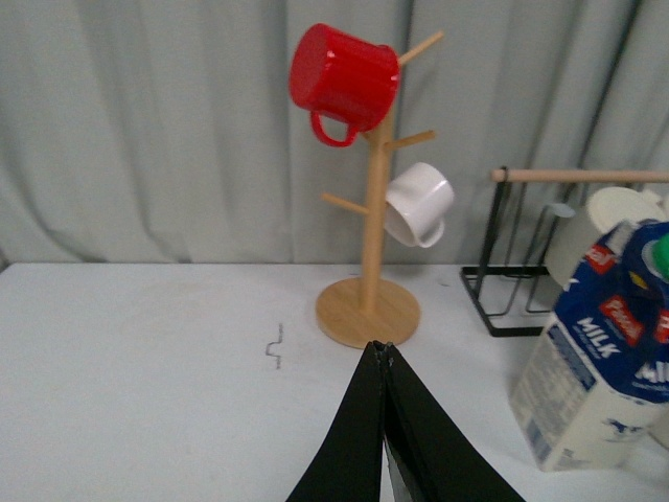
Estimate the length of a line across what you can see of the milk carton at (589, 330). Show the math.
True size ~ 17.7 cm
Endpoints: (589, 248), (589, 468)
Size in the image = 468 - 248 = 220 px
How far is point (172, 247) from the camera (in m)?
0.569
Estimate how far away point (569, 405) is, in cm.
31.0
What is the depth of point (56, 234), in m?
0.554
